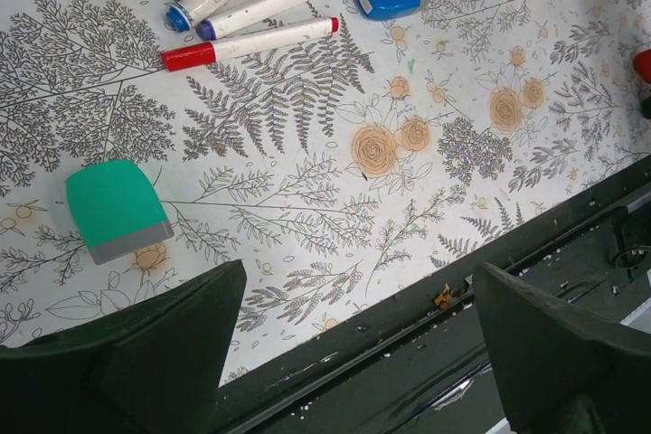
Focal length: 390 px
### Determine the axial distance between the fingertips and the green eraser near x=114, y=203. I need it in cm. Answer in a sentence.
I'd say 6.3 centimetres.

### Is the green eraser near x=114, y=203 positioned to the left or right of the gripper in this frame? Tell me briefly.
Left, judging by the image.

